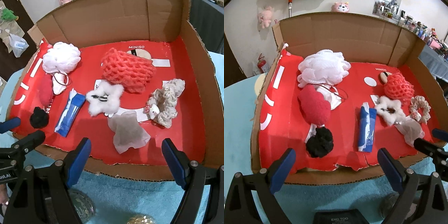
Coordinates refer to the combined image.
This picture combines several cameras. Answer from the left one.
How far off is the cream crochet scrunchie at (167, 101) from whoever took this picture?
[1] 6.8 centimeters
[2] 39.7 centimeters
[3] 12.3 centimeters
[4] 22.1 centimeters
3
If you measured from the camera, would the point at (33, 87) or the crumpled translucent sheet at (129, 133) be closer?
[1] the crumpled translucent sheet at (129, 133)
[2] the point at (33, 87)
1
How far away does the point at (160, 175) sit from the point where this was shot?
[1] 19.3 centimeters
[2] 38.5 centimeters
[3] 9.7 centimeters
3
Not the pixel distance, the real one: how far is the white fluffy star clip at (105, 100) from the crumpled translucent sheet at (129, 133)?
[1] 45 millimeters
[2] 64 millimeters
2
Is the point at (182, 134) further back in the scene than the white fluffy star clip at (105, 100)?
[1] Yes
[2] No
2
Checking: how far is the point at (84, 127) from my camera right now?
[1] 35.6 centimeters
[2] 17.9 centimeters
2
